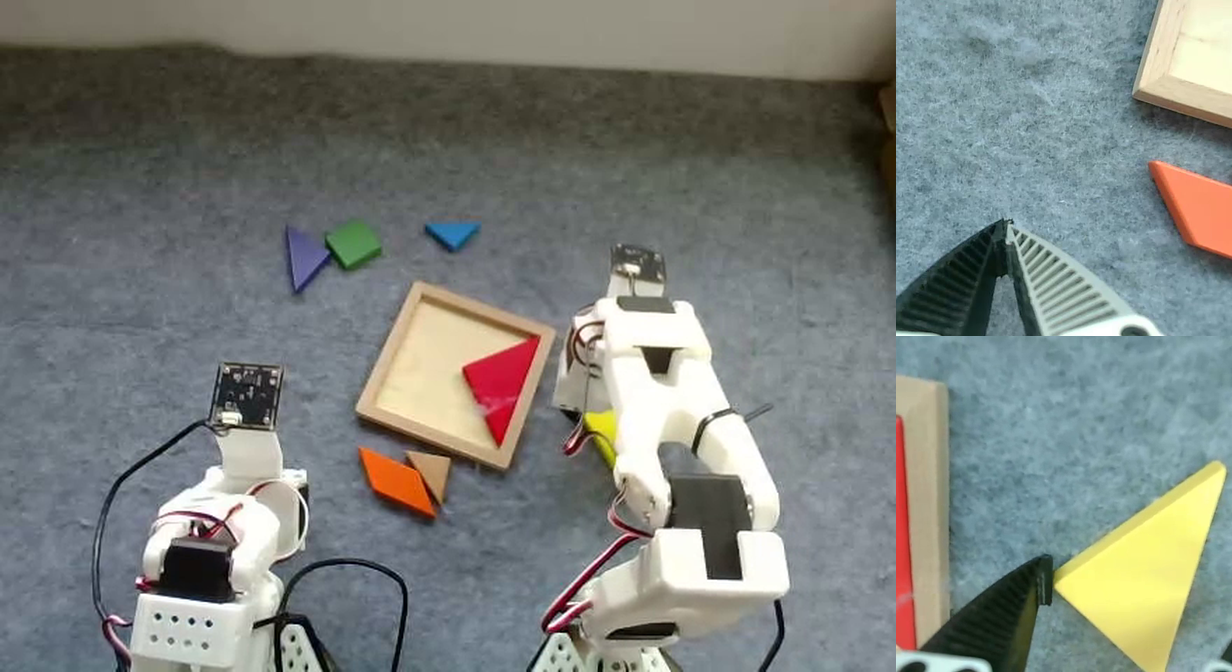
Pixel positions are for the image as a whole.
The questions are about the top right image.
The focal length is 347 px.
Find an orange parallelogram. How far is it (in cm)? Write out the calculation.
Position in the image: (1218, 217)
Edges: (1199, 247), (1222, 182)
Size in pixels = √((1222 - 1199)² + (247 - 182)²) = 69 px
Actual size ≈ 2.5 cm
Depth = focal length × actual size / size in pixels = 347 × 2.5 / 69 = 12.6 cm
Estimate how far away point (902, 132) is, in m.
0.137
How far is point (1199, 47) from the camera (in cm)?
13.8
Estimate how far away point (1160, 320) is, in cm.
13.3
